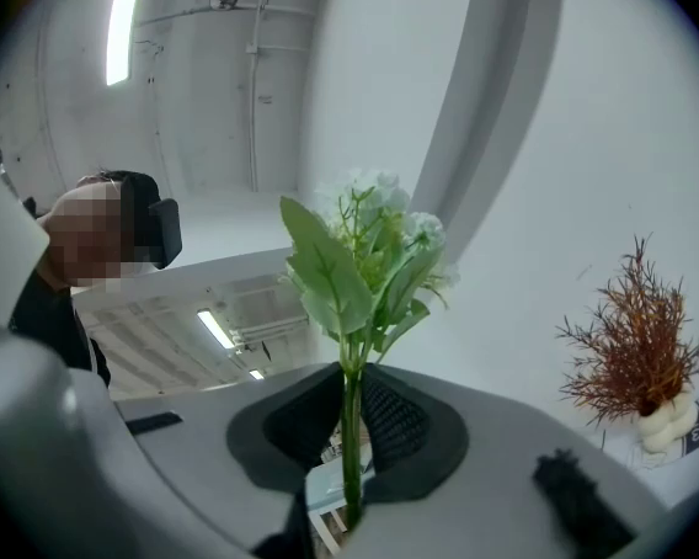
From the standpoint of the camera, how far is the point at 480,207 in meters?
0.440

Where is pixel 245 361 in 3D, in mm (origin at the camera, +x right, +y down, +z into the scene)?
(-2283, 1806, 3619)

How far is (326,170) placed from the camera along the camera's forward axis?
1021 millimetres

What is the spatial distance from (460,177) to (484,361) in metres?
0.601

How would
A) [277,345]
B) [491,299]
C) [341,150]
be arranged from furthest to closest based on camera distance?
[277,345] > [341,150] > [491,299]

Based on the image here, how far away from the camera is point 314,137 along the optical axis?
1.117 m

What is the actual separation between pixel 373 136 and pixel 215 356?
5279 millimetres

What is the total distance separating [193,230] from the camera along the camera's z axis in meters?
1.189

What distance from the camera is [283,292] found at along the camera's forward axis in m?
2.888

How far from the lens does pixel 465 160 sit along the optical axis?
0.433 m

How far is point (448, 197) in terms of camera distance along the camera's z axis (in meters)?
0.525

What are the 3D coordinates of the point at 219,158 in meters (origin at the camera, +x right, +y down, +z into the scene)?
(-1.351, -1.234, 1.476)

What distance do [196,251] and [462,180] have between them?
151.5 cm

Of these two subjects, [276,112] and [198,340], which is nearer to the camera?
[276,112]

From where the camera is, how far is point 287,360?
4.749 metres

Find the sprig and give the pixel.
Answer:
(366, 264)

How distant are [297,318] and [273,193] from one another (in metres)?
2.083

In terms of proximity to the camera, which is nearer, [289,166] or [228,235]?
[228,235]
